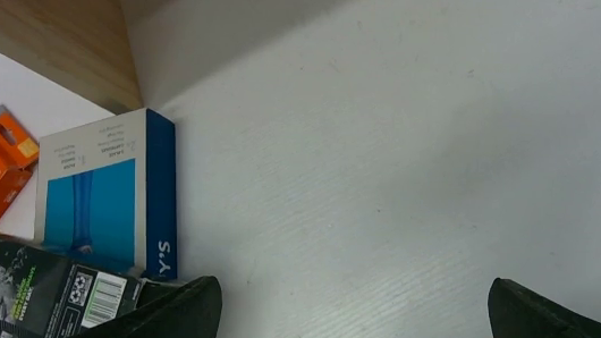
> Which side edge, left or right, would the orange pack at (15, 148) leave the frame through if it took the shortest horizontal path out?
Left.
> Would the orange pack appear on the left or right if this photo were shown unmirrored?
Left.
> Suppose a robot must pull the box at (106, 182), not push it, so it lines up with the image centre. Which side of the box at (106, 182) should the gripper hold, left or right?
Right.
